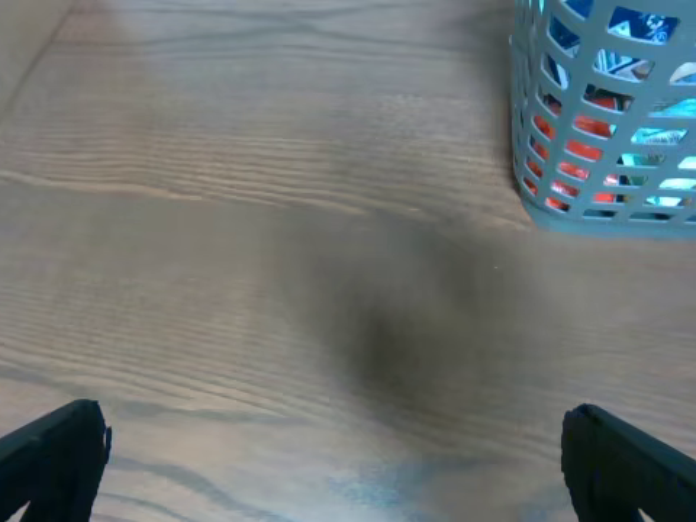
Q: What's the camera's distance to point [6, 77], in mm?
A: Estimated at 544 millimeters.
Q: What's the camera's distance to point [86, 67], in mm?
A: Estimated at 560 millimeters.
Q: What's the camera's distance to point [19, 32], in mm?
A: Estimated at 553 millimeters.
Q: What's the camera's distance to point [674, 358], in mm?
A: Estimated at 339 millimeters.
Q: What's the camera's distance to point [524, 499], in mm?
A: Estimated at 311 millimeters.
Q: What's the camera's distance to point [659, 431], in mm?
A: Estimated at 319 millimeters.
